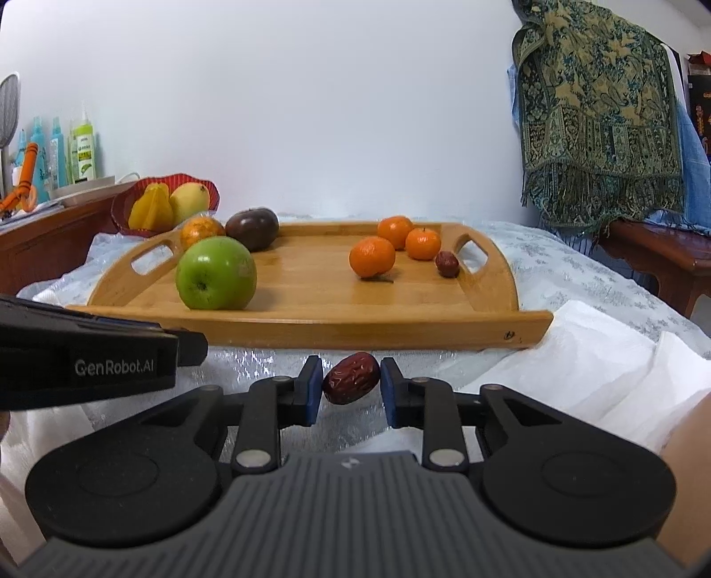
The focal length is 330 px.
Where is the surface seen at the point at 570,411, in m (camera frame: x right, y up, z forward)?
(0.117, -0.068, 0.139)

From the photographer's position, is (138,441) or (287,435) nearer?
(138,441)

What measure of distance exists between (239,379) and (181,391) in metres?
0.038

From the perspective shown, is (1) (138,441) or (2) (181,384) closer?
(1) (138,441)

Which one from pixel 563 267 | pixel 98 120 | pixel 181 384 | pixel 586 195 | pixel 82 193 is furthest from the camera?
pixel 98 120

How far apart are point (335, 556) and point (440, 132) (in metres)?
0.808

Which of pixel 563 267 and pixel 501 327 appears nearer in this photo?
pixel 501 327

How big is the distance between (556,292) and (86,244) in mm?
724

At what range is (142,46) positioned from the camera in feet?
1.938

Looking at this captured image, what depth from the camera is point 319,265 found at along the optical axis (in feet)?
1.086

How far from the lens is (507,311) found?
20.3 centimetres

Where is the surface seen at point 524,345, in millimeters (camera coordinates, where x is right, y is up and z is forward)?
(115, -42, 196)

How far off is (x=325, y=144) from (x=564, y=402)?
714 millimetres

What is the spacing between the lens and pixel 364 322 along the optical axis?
194 mm

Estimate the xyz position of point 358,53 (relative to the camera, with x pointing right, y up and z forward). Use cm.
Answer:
(1.7, 53.4, 63.8)

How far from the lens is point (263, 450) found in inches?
2.37

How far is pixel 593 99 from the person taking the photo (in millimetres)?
555

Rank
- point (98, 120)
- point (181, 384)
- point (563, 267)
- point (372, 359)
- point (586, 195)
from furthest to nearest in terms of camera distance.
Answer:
point (98, 120) → point (586, 195) → point (563, 267) → point (181, 384) → point (372, 359)

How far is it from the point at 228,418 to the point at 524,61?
0.887 m

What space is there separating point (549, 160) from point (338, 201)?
49.6cm

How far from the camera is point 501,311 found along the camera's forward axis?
20.8cm

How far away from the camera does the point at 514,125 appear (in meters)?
0.691

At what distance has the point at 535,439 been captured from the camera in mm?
58
